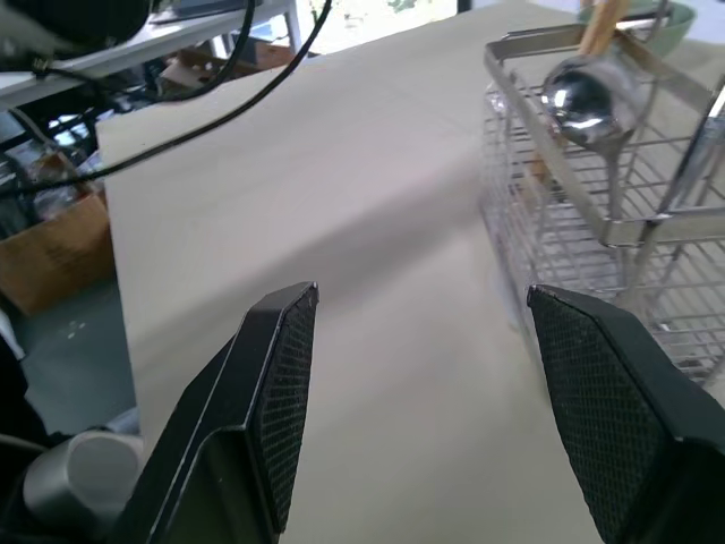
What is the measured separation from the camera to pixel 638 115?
20.7 centimetres

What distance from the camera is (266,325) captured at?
0.073 metres

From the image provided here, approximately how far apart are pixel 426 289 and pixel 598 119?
16.2cm

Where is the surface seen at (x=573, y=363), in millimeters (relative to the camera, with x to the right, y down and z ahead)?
(39, 17, 80)

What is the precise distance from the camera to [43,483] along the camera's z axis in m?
0.357

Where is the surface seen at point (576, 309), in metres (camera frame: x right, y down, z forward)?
(0.039, 0.007, 0.080)

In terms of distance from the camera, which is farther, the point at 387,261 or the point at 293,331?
the point at 387,261

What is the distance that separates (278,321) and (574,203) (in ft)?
0.516

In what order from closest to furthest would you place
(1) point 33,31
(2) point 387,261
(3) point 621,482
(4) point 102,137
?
(3) point 621,482 → (1) point 33,31 → (2) point 387,261 → (4) point 102,137

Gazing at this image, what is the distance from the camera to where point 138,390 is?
30.8 cm

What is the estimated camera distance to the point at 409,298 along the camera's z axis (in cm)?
32.8

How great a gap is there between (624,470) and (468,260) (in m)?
0.293

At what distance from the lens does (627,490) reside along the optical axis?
6.3 cm

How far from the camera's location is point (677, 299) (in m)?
0.278

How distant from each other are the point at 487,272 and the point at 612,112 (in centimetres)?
15.2

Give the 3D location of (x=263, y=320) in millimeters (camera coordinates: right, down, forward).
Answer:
(-16, 8, 75)

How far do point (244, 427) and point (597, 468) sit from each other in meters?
0.056

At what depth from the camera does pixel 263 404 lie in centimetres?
6.2

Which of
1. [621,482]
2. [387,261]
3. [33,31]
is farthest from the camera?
[387,261]

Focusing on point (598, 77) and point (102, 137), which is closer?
point (598, 77)

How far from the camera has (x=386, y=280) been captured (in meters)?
0.346

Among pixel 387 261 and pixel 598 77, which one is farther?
pixel 387 261
